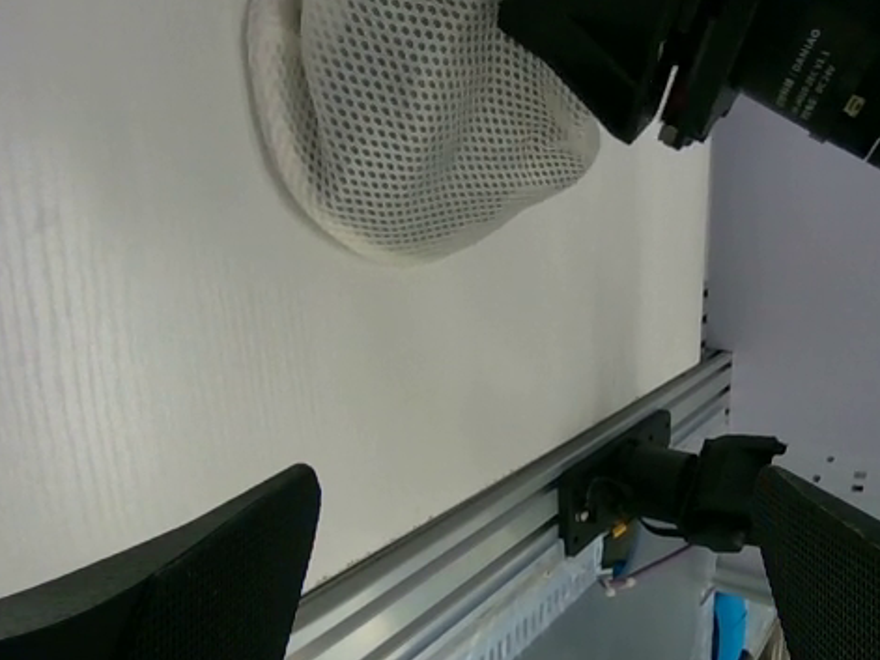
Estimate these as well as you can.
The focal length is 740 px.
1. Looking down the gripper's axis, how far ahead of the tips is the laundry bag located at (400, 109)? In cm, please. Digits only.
19.2
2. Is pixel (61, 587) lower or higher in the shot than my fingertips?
lower
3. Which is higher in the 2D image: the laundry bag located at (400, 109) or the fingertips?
the laundry bag located at (400, 109)
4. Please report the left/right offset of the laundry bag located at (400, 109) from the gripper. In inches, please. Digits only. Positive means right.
-2.2
